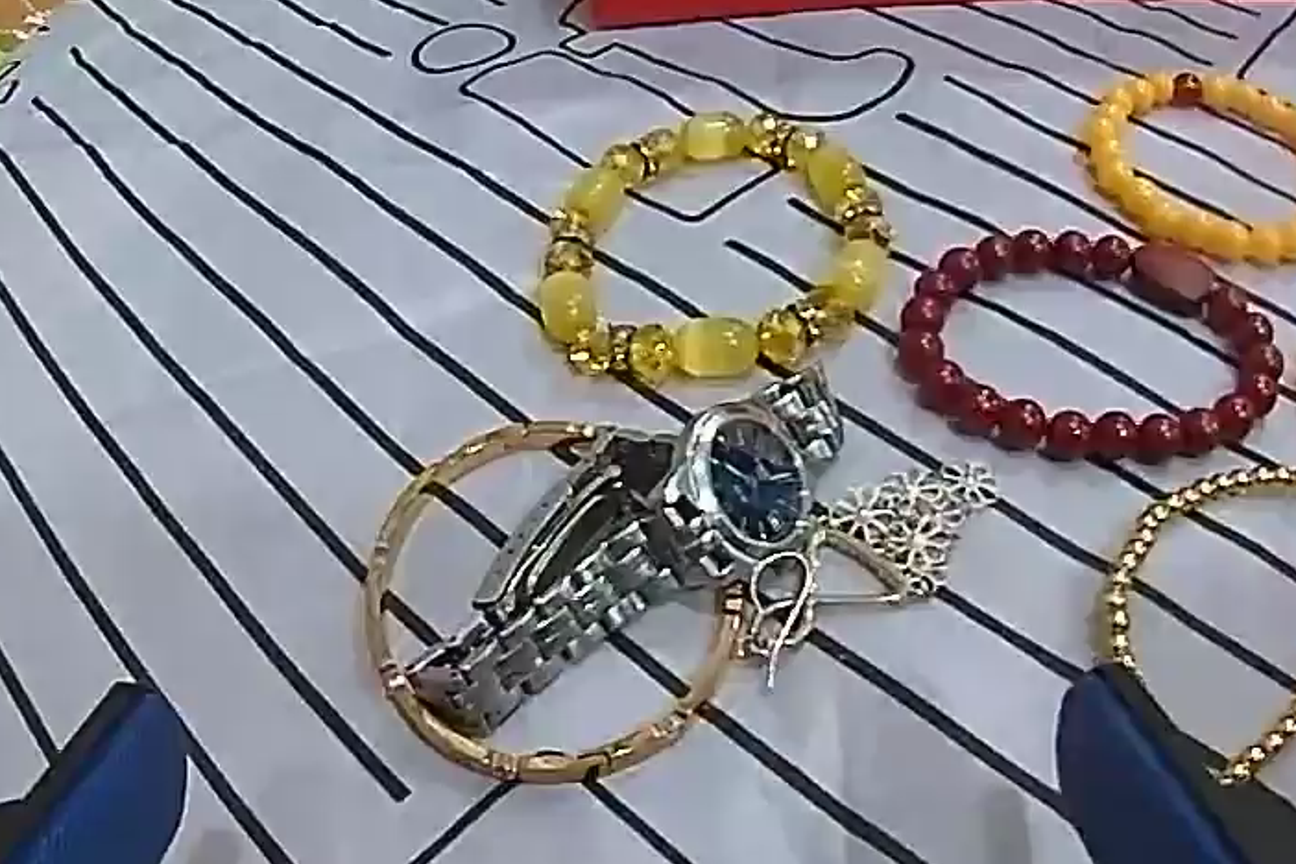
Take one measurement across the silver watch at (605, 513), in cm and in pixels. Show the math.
Real span ≈ 2.6 cm
Edges: (567, 450), (658, 600)
Apparent span = √((658 - 567)² + (600 - 450)²) = 175 px
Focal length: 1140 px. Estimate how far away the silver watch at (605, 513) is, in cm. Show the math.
Depth = focal length × real span / apparent span = 1140 × 2.6 / 175 = 16.9 cm
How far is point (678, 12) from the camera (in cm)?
27.4
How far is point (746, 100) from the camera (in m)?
0.246
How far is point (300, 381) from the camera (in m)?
0.196
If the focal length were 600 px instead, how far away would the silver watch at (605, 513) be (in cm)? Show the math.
Depth = focal length × real span / apparent span = 600 × 2.6 / 175 = 8.9 cm
